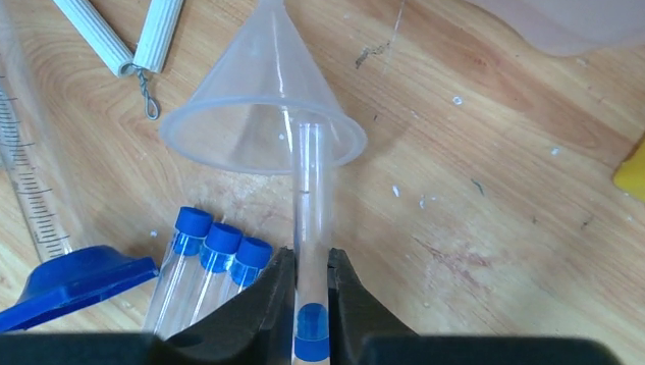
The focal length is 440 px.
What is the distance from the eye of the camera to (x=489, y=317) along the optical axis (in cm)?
16.1

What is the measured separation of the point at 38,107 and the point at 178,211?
7.1 centimetres

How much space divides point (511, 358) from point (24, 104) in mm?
203

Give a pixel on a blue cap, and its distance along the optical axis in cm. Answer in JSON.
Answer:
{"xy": [312, 348], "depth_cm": 13.3}

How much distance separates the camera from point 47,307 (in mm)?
132

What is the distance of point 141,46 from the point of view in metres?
0.17

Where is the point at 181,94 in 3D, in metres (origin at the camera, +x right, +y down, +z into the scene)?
(-0.056, -0.035, 0.178)

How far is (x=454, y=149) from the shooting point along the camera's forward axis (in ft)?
0.53

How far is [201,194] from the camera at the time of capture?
177mm

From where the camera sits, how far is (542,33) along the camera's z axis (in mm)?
143

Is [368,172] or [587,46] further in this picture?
[368,172]

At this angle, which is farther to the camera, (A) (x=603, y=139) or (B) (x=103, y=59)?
(B) (x=103, y=59)

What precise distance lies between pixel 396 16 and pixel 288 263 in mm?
101

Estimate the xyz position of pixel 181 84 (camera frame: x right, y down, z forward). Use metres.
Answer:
(-0.056, -0.039, 0.178)

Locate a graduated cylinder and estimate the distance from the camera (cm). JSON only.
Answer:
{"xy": [4, 135], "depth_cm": 17.5}

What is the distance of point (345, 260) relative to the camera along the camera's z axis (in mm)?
130

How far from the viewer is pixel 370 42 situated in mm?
167

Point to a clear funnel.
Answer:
(260, 113)
